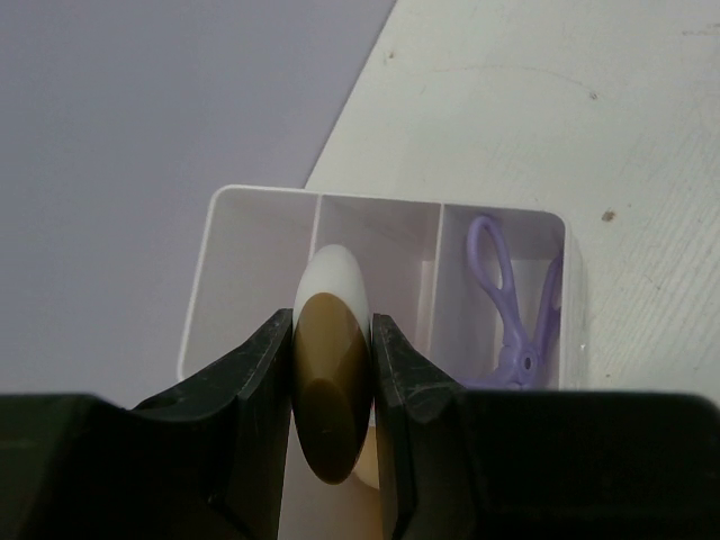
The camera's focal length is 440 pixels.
Input: please estimate depth for the beige sponge located at (331, 394)
I need it in centimetres. Return JSON.
Output: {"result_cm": 10.2}
Input: For this image, determine the depth of the point at (342, 417). I need it in centimetres. Return JSON.
Output: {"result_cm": 10.4}
Input: which one is more distant the point at (622, 194) or the point at (591, 473)
Return JSON.
Output: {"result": "point at (622, 194)"}
Input: Work out how far the point at (613, 396) is from the camera's viewpoint. I need it in centimetres. Return JSON.
Output: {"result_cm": 3.5}
Input: Report the point-to-point distance between the beige sponge located at (331, 394) and the point at (264, 393). I need it in centimetres. Return JSON.
Output: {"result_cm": 2.4}
Input: does the camera sit more than 10 cm from the point at (143, 33)
Return JSON.
Output: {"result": true}
